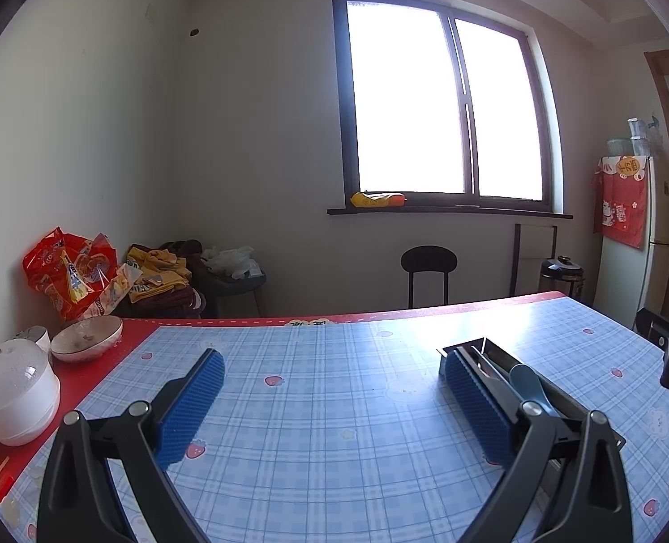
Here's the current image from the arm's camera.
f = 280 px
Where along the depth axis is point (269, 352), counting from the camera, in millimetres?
449 millimetres
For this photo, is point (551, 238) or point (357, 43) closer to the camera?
point (357, 43)
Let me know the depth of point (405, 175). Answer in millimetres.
1344 millimetres
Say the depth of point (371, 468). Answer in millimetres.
218 millimetres
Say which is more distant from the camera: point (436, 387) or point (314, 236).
point (314, 236)
